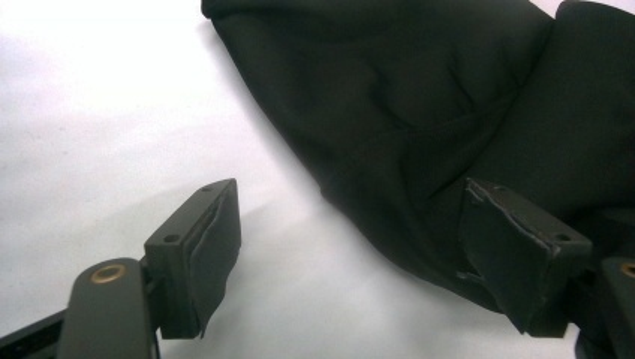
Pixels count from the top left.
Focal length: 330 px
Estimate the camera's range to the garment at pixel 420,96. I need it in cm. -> I'd estimate 15.9 cm.
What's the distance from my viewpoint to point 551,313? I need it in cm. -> 6.6 cm.
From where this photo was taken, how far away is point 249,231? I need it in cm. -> I'd estimate 11.3 cm.
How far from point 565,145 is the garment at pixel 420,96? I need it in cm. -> approx 7.4 cm
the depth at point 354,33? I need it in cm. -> Estimated at 16.5 cm.
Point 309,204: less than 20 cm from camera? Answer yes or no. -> Yes.
